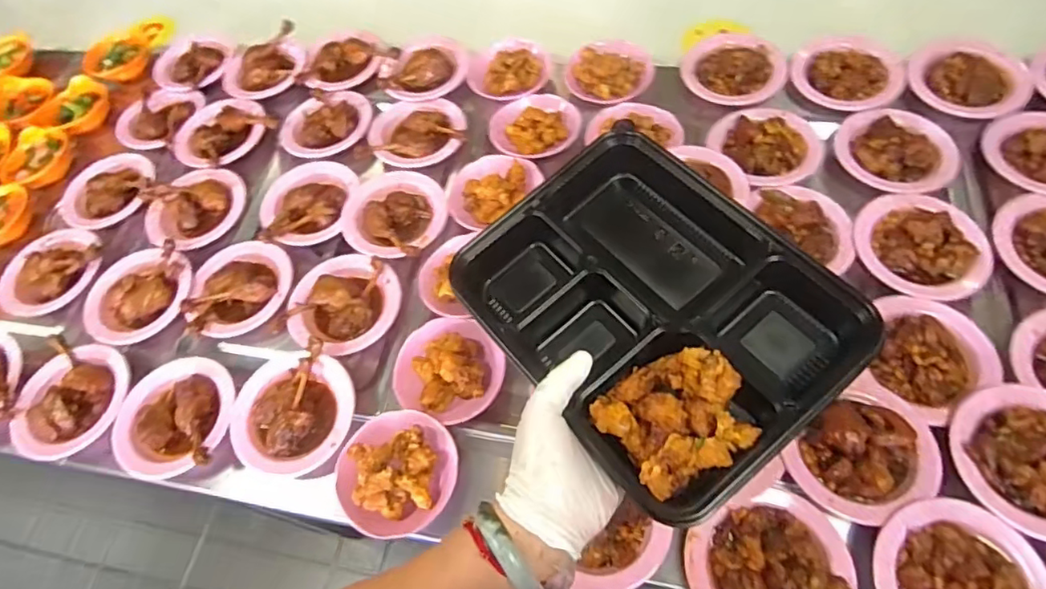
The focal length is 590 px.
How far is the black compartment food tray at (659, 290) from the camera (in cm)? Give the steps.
Edge pixels: (541, 183), (785, 446)
Actual span ≈ 27.7 cm
Apparent span = √((785 - 541)² + (446 - 183)²) = 359 px
Distance from the camera = focal length · actual span / apparent span = 590 · 27.7 / 359 = 45.5 cm
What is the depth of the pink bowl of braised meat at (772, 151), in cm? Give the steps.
Edge pixels: (704, 144), (825, 144)
Actual span ≈ 16.7 cm
Apparent span = 825 - 704 = 121 px
Distance from the camera = focal length · actual span / apparent span = 590 · 16.7 / 121 = 81.4 cm
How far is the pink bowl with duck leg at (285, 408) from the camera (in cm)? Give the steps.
Edge pixels: (231, 410), (355, 409)
Actual span ≈ 14.8 cm
Apparent span = √((355 - 231)² + (410 - 409)²) = 124 px
Distance from the camera = focal length · actual span / apparent span = 590 · 14.8 / 124 = 70.4 cm
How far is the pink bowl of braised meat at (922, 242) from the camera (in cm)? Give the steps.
Edge pixels: (854, 249), (992, 249)
Actual span ≈ 16.5 cm
Apparent span = 992 - 854 = 138 px
Distance from the camera = focal length · actual span / apparent span = 590 · 16.5 / 138 = 70.5 cm
